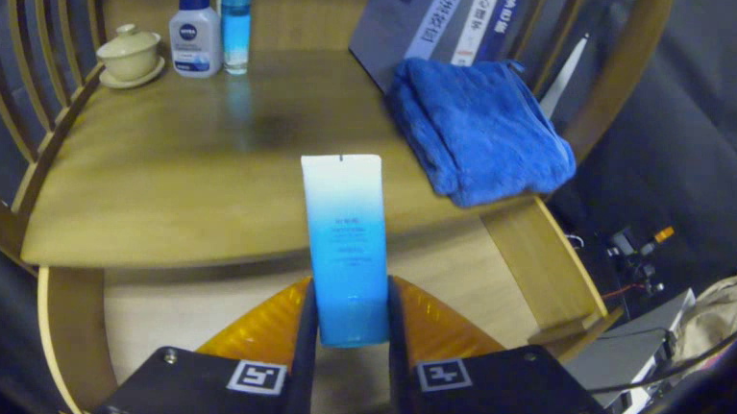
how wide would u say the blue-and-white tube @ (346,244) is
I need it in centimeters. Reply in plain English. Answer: The estimated width of the blue-and-white tube @ (346,244) is 3.2 cm.
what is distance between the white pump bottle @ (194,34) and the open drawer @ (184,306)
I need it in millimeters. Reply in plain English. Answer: The white pump bottle @ (194,34) and the open drawer @ (184,306) sit about 345 mm from each other.
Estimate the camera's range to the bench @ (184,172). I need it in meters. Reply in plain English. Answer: The distance between the lens and the bench @ (184,172) is 0.240 m.
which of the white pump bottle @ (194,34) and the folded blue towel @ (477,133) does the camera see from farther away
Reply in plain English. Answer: Checking the white pump bottle @ (194,34) against the folded blue towel @ (477,133), the farther from the camera turns out to be the white pump bottle.
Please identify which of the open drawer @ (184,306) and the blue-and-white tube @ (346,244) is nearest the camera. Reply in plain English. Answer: Between the open drawer @ (184,306) and the blue-and-white tube @ (346,244), the one closer to the camera is the blue-and-white tube.
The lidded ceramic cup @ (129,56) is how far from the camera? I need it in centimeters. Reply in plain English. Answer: The z-distance from the camera to the lidded ceramic cup @ (129,56) is 27.3 cm.
